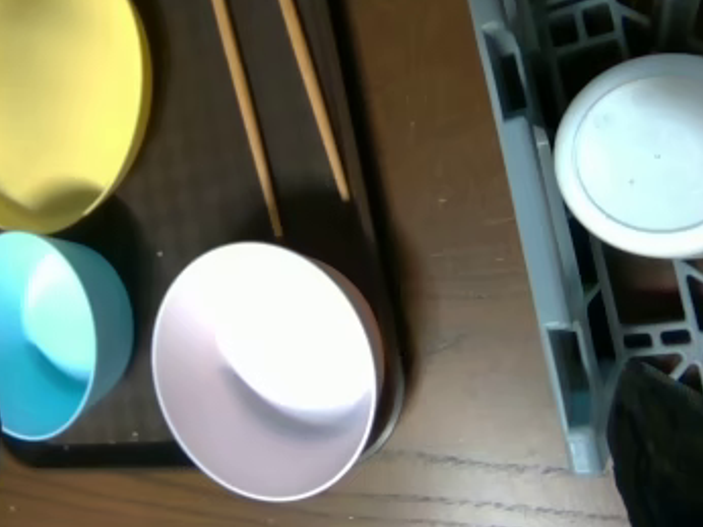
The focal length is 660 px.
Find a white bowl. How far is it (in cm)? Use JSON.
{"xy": [267, 340], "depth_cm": 34.7}
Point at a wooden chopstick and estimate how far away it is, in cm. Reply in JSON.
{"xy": [222, 15], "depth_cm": 36.3}
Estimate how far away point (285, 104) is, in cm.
34.9
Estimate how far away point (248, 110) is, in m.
0.36
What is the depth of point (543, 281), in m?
0.20
